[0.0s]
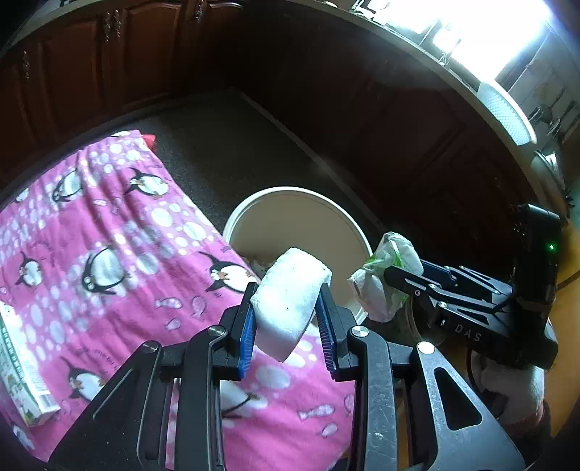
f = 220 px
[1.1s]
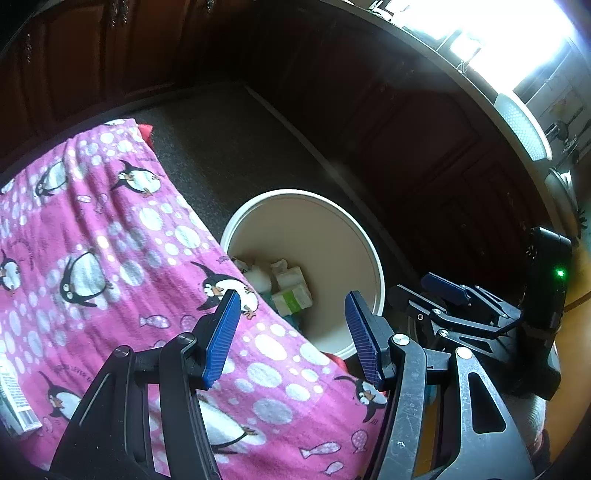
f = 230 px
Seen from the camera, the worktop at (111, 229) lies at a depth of 0.15 m.
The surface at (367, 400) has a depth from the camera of 0.13 m.
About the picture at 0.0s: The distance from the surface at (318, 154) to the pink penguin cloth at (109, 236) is 1.09 m.
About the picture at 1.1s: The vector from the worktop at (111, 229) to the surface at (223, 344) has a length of 0.15 m.
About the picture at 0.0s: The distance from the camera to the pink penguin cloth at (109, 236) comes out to 0.17 m.
